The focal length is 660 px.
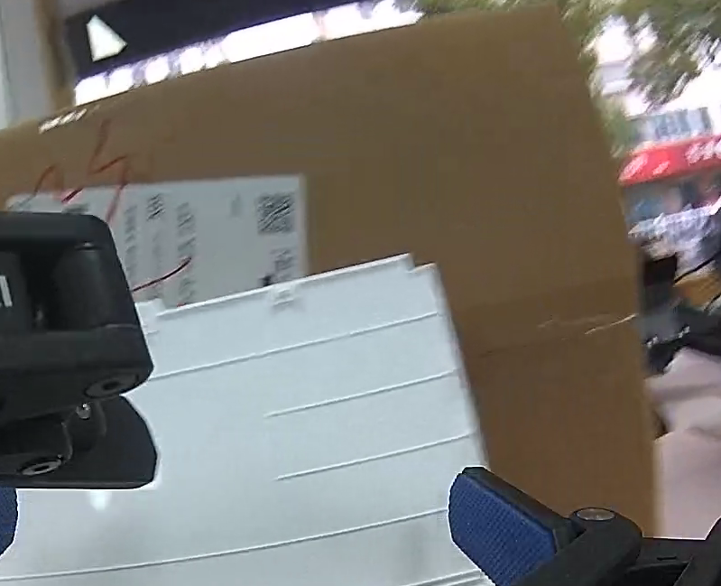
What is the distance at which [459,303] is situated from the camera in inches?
10.05

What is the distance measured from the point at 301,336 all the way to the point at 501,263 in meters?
0.098

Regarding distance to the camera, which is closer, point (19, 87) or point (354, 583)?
point (354, 583)

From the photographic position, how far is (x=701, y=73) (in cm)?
357.1

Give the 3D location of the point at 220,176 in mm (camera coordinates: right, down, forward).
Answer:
(-53, -45, 254)

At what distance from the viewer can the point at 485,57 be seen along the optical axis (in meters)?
0.259

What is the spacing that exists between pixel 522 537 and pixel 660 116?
419.9cm

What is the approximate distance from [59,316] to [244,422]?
0.127 meters

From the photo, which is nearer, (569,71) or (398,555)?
(398,555)

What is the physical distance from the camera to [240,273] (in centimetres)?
25.2

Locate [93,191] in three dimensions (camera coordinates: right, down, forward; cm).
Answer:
(-10.5, -4.1, 25.2)

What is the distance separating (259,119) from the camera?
255mm

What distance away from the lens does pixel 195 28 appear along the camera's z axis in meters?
3.543

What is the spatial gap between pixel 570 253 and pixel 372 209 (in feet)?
0.264

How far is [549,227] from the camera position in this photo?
258mm

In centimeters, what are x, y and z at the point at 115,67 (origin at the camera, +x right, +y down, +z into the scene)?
(-137.5, -133.0, 357.5)

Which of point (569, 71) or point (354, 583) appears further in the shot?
point (569, 71)

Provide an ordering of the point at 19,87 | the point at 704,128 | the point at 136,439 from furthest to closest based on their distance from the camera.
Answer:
the point at 704,128, the point at 19,87, the point at 136,439

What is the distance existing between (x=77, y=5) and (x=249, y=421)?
385.6 cm

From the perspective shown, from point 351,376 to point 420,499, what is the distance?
4.0cm

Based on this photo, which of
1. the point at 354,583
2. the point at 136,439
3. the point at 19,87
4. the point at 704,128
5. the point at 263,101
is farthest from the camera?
the point at 704,128

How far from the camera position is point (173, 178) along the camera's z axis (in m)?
0.253

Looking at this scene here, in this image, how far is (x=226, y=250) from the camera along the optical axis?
0.252 metres
